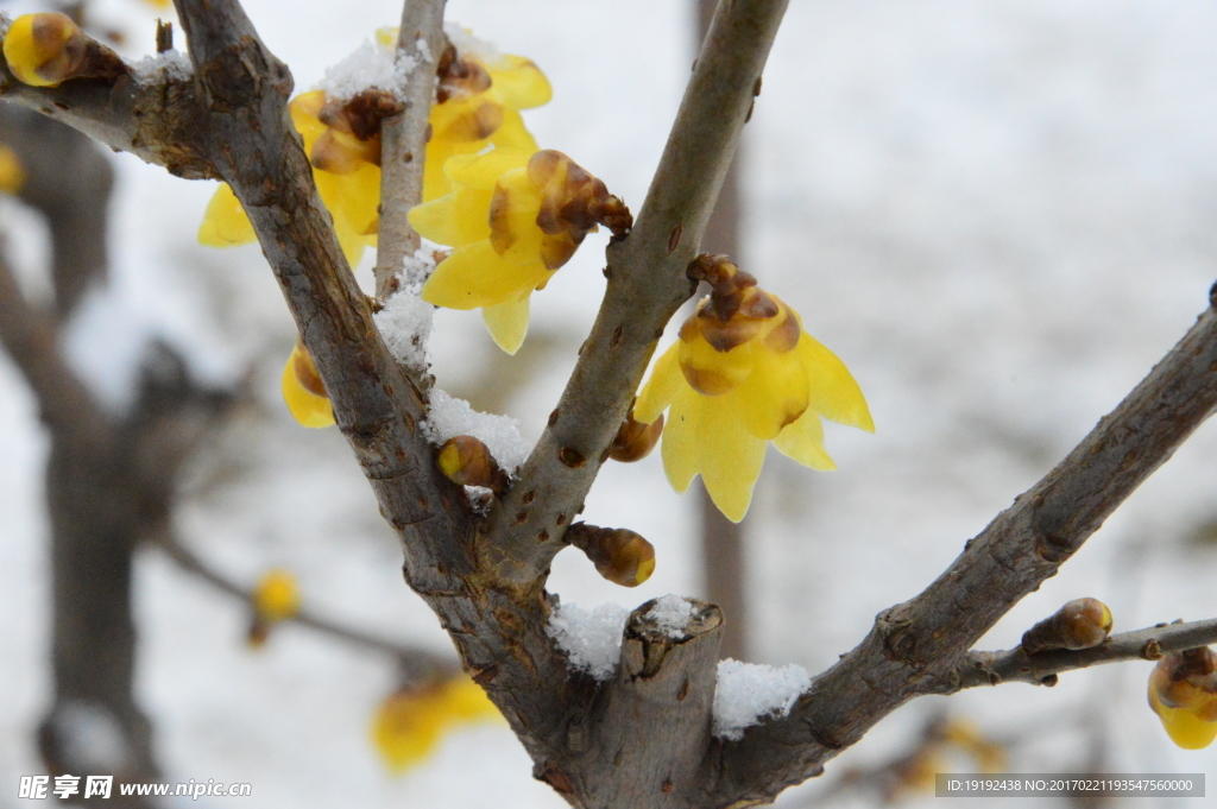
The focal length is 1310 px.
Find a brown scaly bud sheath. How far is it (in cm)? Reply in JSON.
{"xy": [1070, 627], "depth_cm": 12.0}
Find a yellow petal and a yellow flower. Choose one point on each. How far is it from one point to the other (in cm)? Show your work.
Yellow petal: pixel (727, 457), depth ≈ 12.7 cm
Yellow flower: pixel (746, 392), depth ≈ 11.8 cm
Difference in the image plane ≈ 0.6 cm
Depth difference = 12.7 − 11.8 = 0.9 cm
Total distance = √(difference in the image plane² + depth difference²) = √(0.6² + 0.9²) = 1.1 cm
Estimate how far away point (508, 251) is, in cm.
11.5
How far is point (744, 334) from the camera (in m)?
0.114
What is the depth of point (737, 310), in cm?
11.3
